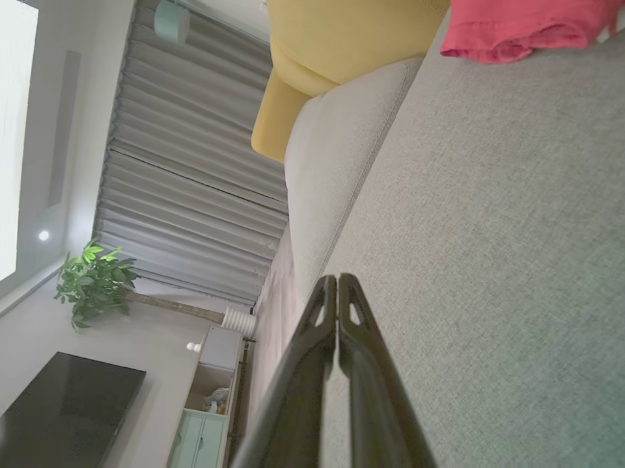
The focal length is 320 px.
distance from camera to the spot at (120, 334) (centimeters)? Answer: 306.9
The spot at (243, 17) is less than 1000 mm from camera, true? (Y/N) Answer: N
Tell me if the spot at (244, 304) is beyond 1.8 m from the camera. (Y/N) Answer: Y
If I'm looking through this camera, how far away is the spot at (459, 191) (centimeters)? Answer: 20.7
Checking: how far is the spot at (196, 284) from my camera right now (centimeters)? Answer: 418.8
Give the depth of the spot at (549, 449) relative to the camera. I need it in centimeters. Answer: 11.0
